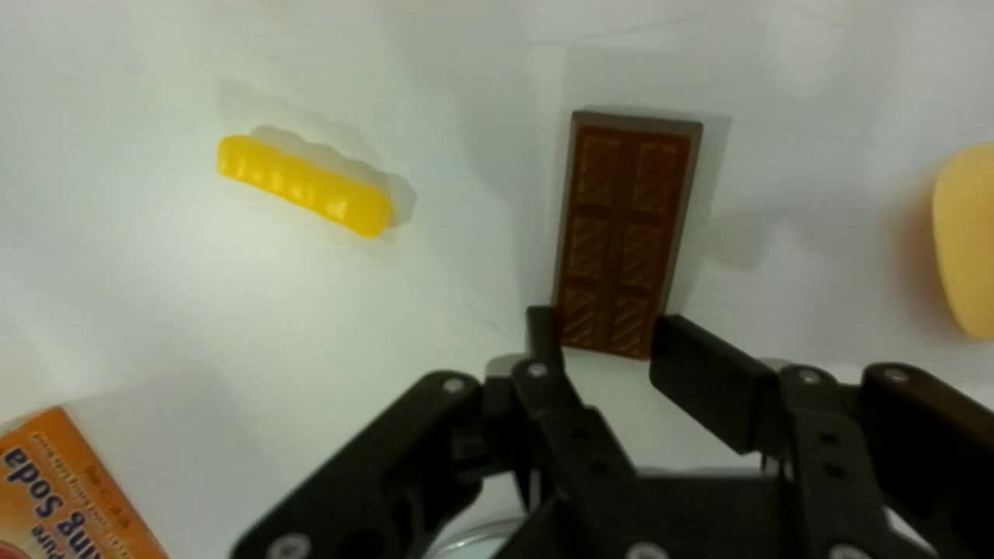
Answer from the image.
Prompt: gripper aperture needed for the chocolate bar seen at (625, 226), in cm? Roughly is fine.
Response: Roughly 3 centimetres.

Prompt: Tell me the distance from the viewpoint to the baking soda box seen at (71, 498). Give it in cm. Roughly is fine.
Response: It's 23 centimetres away.

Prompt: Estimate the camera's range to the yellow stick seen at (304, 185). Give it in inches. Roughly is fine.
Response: About 7 inches from the camera.

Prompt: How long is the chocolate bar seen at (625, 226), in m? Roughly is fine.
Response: Maybe 0.06 metres.

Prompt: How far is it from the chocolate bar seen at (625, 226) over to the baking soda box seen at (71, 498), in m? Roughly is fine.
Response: I'd say 0.25 metres.

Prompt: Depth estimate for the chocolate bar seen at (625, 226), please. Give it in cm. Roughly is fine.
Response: I'd estimate 15 centimetres.

